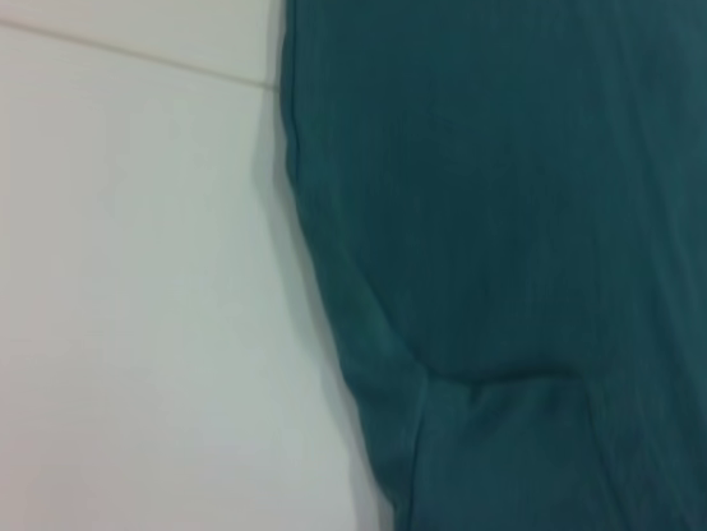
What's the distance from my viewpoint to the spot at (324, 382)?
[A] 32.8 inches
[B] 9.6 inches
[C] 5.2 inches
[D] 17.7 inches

[B]

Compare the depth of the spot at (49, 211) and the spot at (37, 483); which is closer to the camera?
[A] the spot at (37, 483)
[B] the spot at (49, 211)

[A]

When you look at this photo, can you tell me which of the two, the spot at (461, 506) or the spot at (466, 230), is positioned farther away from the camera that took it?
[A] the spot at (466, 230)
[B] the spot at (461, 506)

[A]

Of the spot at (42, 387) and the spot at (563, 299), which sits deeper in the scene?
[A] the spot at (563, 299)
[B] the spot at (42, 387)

[A]

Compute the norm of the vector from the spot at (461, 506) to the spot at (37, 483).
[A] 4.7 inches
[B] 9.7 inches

[A]

